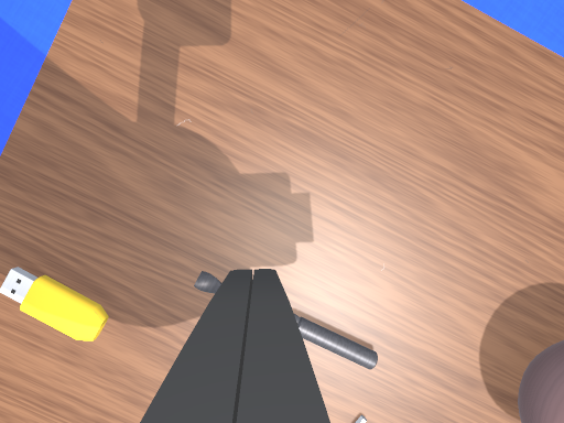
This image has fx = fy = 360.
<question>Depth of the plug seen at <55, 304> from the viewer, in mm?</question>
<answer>About 158 mm</answer>
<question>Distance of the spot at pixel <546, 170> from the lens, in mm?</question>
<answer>About 169 mm</answer>
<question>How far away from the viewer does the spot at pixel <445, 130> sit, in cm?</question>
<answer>About 16.6 cm</answer>
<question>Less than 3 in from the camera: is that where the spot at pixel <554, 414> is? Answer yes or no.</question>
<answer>No</answer>
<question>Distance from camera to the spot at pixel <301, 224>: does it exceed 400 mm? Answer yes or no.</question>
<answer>No</answer>
